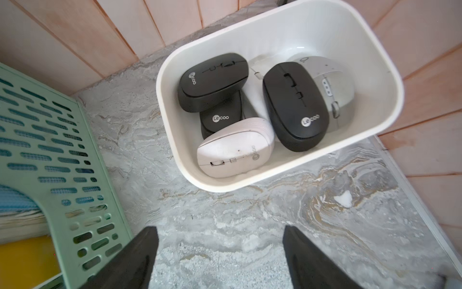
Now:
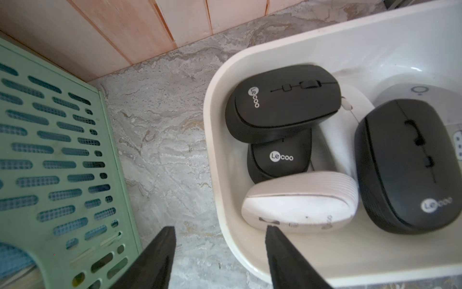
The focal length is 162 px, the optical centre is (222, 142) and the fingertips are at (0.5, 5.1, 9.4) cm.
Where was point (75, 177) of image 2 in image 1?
[63, 159]
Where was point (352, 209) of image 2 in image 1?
[267, 139]
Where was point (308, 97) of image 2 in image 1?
[227, 71]
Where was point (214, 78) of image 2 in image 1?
[160, 70]
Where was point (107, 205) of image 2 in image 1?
[92, 183]
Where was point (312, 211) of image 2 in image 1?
[240, 145]
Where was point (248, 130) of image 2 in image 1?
[192, 102]
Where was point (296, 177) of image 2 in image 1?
[229, 126]
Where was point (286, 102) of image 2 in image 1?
[213, 76]
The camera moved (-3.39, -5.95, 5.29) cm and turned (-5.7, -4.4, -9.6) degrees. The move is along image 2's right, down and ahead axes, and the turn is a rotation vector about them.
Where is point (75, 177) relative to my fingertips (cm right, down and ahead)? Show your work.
Same point in image 1: (63, 159)
Lens distortion: small
Corrected for the turn = (63, 159) rotated by (5.7, 4.4, 9.6) degrees = (86, 118)
Disparity in y = 118 − 177 = -59 px
Pixels from centre = 118 − 142 = -24 px
Depth = (focal length × move down − pixels from centre × move ahead) / disparity = (162 × (-5.95) − (-24) × 5.29) / (-59) = (-963.9 − (-126.96)) / (-59) = -836.94 / (-59) = 14.2 cm
Right of the camera ≈ -12.9 cm
Down from the camera ≈ 2.9 cm
From the fingertips = (right, down, depth) − fingertips = (-12.9, 2.9, 14.2) − (0.5, 5.1, 9.4) = (-13.4, -2.2, 4.8) cm
Between the fingers? no
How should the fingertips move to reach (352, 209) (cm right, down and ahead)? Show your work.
Same point in image 1: (267, 139)
Lens distortion: small
Corrected for the turn = (267, 139) rotated by (5.7, 4.4, 9.6) degrees = (282, 131)
Disparity in y = 131 − 209 = -78 px
Pixels from centre = 131 − 142 = -11 px
Depth = (focal length × move down − pixels from centre × move ahead) / disparity = (162 × (-5.95) − (-11) × 5.29) / (-78) = (-963.9 − (-58.19)) / (-78) = -905.71 / (-78) = 11.6 cm
Right of the camera ≈ 9.4 cm
Down from the camera ≈ 4.5 cm
From the fingertips = (right, down, depth) − fingertips = (9.4, 4.5, 11.6) − (0.5, 5.1, 9.4) = (8.9, -0.6, 2.2) cm
Between the fingers? no
